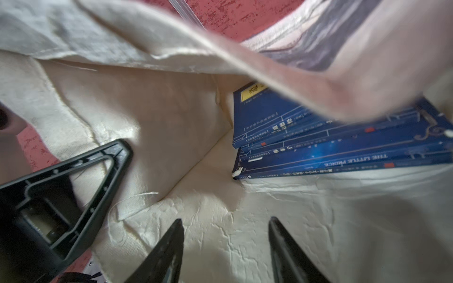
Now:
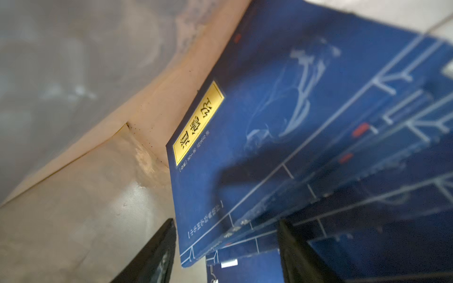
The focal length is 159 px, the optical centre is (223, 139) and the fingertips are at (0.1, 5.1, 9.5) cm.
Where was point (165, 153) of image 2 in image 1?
[231, 94]
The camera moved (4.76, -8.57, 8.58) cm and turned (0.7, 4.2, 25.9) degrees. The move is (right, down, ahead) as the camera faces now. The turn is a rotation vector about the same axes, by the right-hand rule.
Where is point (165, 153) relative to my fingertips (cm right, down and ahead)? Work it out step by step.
In image 1: (231, 94)
Lens distortion: small, but non-square pixels can throw off triangulation
Depth ≈ 22.4 cm
Right of the camera ≈ -8.2 cm
Down from the camera ≈ 1.8 cm
From the fingertips = (right, down, depth) − fingertips = (-8.2, 1.8, 22.4) − (0.1, 5.1, 9.5) = (-8.3, -3.3, 12.9) cm
Between the fingers? no
